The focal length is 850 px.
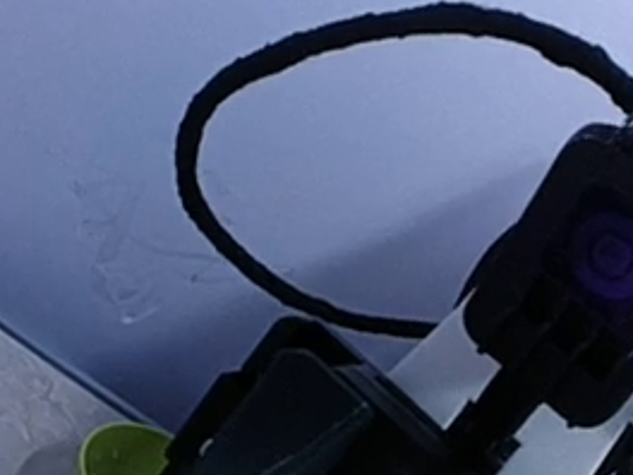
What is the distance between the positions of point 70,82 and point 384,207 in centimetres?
27.2

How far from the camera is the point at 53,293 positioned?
2.352ft

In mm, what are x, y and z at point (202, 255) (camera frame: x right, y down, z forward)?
(-93, 14, 692)

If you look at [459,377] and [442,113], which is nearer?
[459,377]

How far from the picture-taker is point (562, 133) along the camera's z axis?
63.1 centimetres

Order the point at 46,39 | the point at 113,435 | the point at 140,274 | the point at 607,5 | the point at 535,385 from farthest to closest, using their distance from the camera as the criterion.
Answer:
the point at 140,274 > the point at 46,39 > the point at 607,5 > the point at 113,435 > the point at 535,385

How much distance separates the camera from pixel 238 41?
0.640 metres

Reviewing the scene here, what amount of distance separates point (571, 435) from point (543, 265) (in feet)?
0.161

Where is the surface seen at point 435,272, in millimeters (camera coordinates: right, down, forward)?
(95, 27, 673)

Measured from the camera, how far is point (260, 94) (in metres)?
0.650

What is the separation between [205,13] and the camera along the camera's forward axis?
2.085ft

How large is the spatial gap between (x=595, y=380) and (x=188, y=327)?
1.954 feet

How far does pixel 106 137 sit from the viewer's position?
67.3cm

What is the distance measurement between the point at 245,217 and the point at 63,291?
0.584 ft

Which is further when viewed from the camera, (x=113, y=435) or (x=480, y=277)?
(x=113, y=435)

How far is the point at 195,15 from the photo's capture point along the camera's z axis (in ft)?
2.090

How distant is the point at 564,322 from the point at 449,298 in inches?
21.28

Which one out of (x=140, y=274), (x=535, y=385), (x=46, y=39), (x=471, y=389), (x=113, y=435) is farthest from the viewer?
(x=140, y=274)

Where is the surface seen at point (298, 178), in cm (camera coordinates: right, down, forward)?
(-1.4, -4.6, 66.5)

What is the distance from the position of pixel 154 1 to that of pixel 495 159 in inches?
11.40

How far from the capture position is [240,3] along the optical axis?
24.85 inches

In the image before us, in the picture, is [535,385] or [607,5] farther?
[607,5]

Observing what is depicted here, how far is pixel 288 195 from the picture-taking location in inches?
26.36
